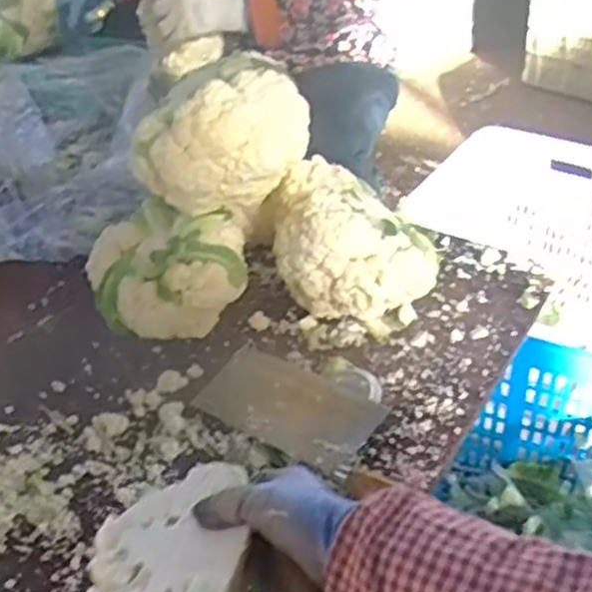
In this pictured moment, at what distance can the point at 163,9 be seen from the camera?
1.19 metres

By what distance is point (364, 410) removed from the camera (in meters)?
0.74

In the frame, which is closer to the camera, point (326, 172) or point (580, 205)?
point (326, 172)

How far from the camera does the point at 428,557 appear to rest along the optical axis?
41.9cm

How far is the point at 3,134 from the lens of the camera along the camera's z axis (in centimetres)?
114.8

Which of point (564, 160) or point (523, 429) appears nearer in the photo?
point (523, 429)

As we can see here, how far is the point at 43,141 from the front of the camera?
45.58 inches

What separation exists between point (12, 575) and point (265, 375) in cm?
30.2

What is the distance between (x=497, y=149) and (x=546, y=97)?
1.774ft

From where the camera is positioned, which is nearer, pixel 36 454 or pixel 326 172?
pixel 36 454

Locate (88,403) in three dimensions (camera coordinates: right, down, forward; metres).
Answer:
(-0.216, 0.112, 0.790)

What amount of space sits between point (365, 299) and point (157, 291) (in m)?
0.22

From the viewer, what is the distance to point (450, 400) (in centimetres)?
77.1

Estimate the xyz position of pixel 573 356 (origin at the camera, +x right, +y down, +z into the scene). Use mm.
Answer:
(340, 75, 915)

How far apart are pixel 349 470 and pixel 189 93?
39.3cm

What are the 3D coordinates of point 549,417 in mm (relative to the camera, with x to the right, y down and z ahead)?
(338, 162, 990)

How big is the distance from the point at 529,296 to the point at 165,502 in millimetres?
525

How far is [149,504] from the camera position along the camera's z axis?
53.6 cm

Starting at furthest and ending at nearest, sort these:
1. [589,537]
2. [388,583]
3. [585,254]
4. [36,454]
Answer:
1. [585,254]
2. [589,537]
3. [36,454]
4. [388,583]

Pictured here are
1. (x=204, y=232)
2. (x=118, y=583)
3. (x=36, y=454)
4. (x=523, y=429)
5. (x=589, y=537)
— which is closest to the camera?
(x=118, y=583)

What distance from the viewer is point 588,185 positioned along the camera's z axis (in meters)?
1.29

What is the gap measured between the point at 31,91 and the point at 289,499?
1048mm

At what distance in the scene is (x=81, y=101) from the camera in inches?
49.57
